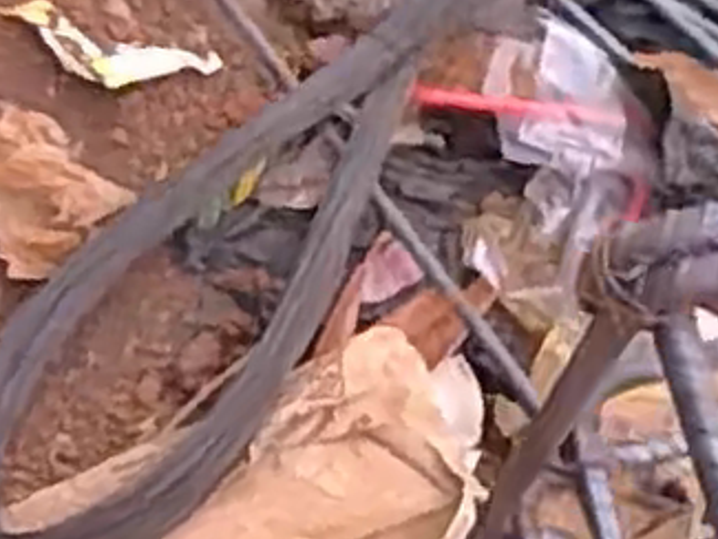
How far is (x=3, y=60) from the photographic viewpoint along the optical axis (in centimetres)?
76.3

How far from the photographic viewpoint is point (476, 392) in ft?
2.233

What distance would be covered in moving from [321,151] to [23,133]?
0.143 m

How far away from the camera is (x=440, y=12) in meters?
0.719

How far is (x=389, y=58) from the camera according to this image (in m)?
0.711

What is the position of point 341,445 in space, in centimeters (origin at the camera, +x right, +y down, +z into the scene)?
(-0.8, 7.9, 66.1)

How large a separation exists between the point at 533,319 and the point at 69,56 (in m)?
0.264

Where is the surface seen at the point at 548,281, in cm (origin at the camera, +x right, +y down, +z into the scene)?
(9.0, 0.6, 70.7)

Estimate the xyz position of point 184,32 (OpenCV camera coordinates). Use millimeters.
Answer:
(-90, -121, 769)

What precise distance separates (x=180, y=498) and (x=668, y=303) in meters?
0.388

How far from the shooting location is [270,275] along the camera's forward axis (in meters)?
0.712

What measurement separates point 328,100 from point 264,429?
16.5cm

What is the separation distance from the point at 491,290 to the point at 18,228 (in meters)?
0.227

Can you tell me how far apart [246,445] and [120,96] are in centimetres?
19.7

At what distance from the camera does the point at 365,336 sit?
26.34 inches

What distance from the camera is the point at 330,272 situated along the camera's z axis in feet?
2.243

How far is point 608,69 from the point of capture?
71.4 centimetres

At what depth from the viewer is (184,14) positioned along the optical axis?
771 millimetres
